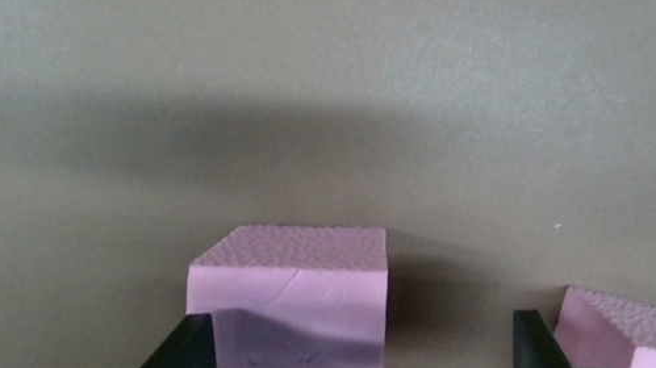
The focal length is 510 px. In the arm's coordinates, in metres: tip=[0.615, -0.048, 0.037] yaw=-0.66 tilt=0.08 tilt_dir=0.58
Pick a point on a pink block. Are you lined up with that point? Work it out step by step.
Pink block: pixel (295, 296)
Spot straight below the gripper: (365, 318)
Offset right in the picture ≈ -0.021 m
Offset up in the picture ≈ 0.012 m
Picture right, in the arm's axes = (cos(yaw), sin(yaw)) = (cos(-0.66), sin(-0.66)) = (0.790, -0.613)
Picture up, in the arm's axes = (-sin(yaw), cos(yaw)) = (0.613, 0.790)
Move = offset right × picture right + offset up × picture up = -0.021 × (0.790, -0.613) + 0.012 × (0.613, 0.790) = (-0.009, 0.022) m
Target = tip + move = (0.615, -0.048) + (-0.009, 0.022) = (0.606, -0.026) m
Distance to move = √((-0.009)² + 0.022²) = 0.024 m
Lined up (within 0.02 m)? 0.024 ≥ 0.02, so no
